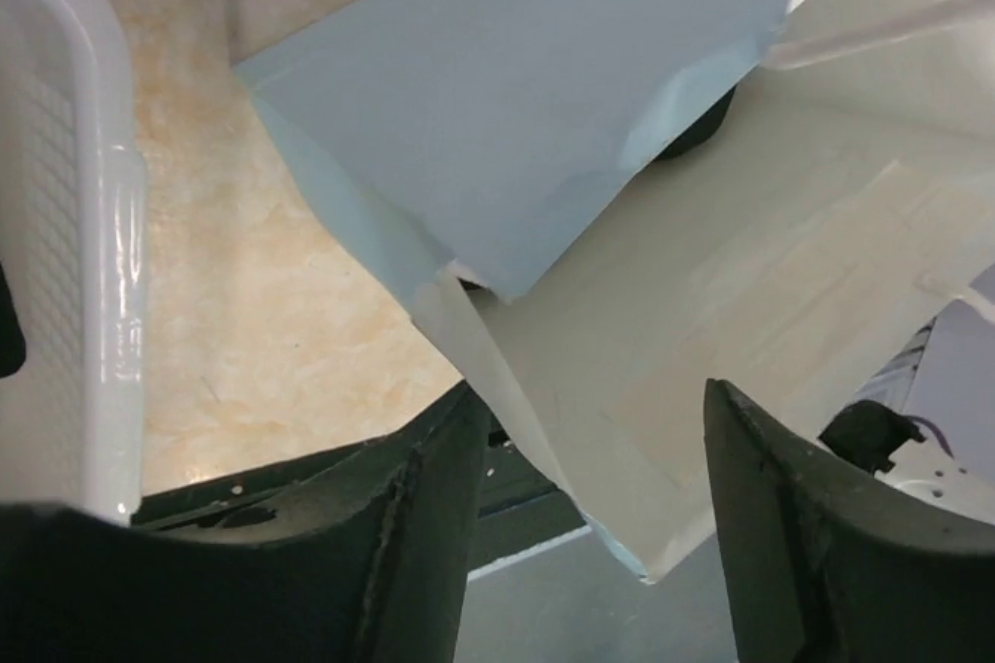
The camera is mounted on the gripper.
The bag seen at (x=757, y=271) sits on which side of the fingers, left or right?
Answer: right
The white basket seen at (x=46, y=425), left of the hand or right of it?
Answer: left
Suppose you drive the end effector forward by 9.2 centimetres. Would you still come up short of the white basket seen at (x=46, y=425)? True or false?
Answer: False.
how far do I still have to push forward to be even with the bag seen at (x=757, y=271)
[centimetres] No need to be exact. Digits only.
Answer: 9
